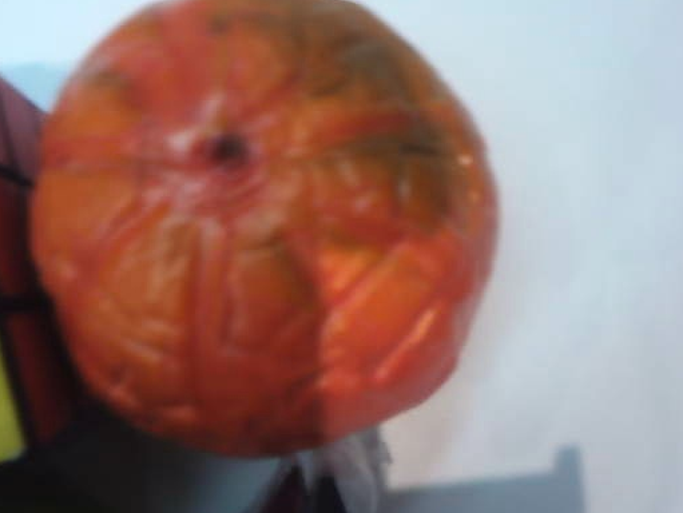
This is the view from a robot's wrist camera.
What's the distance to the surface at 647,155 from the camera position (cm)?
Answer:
15.2
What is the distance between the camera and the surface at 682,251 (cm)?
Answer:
15.3
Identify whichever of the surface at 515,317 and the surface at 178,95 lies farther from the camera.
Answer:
surface at 515,317
